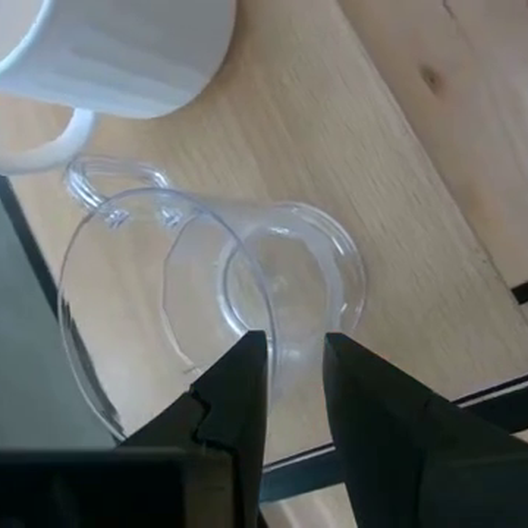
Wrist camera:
**Am I, at my fingertips, closer than 5.9 cm to the handle at pixel <63, 153>? True or false?**
false

**Am I, at my fingertips, closer than 4.6 cm to the mug at pixel <119, 57>? True or false?**
false

